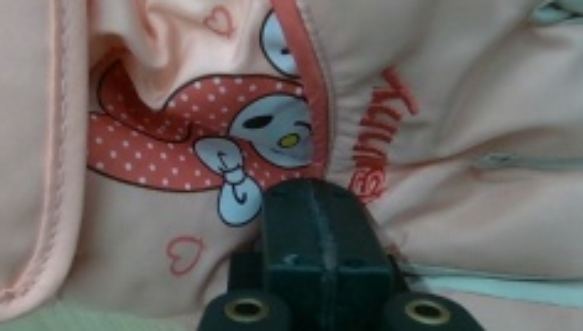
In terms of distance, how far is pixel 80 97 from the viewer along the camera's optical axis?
0.073m

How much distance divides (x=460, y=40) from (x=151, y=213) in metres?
0.056

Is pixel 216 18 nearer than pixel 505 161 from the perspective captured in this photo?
Yes

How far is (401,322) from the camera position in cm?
6.8

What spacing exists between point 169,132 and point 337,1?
0.033 meters

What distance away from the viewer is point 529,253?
99mm

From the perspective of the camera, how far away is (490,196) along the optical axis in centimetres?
10.1

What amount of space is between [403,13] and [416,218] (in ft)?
0.125

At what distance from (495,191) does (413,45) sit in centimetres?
3.3

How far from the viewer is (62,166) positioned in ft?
0.239

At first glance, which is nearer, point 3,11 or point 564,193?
point 3,11

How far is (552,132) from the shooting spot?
95mm

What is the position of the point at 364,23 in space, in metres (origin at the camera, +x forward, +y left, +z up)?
(0.082, -0.011, 0.021)

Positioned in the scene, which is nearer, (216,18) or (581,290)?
(216,18)

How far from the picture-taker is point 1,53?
68 mm

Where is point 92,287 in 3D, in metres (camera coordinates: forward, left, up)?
(0.086, 0.033, -0.020)

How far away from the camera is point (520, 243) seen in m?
0.098

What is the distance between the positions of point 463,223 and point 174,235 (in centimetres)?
5.2

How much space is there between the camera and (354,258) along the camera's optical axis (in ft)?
0.250

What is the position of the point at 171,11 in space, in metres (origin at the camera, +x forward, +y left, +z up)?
(0.080, 0.018, 0.023)

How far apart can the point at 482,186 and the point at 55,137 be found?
0.246 feet
